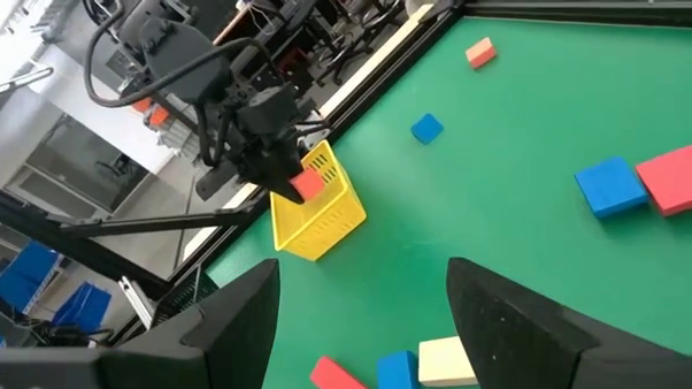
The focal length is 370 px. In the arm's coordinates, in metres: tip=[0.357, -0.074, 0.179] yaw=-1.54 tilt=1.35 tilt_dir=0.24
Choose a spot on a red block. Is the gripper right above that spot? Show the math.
Red block: pixel (328, 370)
Going straight down, the gripper lands: below the image
Error right in the image ≈ -0.165 m
Error up in the image ≈ 0.098 m
Image right, in the arm's axes = (cos(yaw), sin(yaw)) = (cos(-1.54), sin(-1.54)) = (0.031, -1.000)
Image up, in the arm's axes = (-sin(yaw), cos(yaw)) = (1.000, 0.031)
Move = error right × image right + error up × image up = -0.165 × (0.031, -1.000) + 0.098 × (1.000, 0.031) = (0.093, 0.168) m
Goal = tip + move = (0.357, -0.074) + (0.093, 0.168) = (0.450, 0.094) m
Length of the move = √(0.093² + 0.168²) = 0.192 m
Lined up (within 0.02 m)? 0.192 ≥ 0.02, so no
